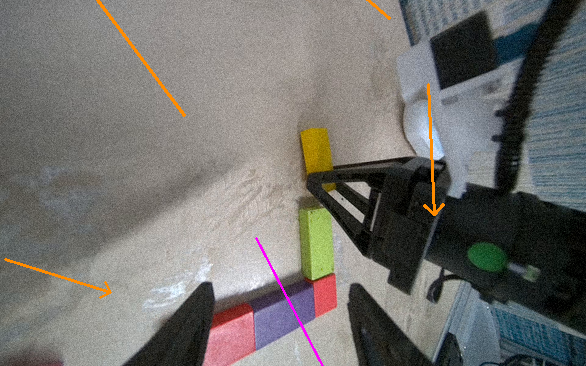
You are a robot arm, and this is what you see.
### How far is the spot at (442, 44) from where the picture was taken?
4 inches.

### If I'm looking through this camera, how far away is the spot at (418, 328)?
12 inches.

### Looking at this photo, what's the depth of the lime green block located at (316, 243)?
8 inches.

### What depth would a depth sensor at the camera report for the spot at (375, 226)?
6 inches.

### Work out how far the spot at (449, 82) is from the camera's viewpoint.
4 inches.

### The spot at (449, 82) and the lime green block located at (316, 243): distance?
6 inches.

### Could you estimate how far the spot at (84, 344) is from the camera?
4 inches.

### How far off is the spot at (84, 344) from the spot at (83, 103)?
5 inches.

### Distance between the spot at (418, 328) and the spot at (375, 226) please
11 inches.

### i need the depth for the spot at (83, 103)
4 inches.

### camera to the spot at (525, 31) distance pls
4 inches.

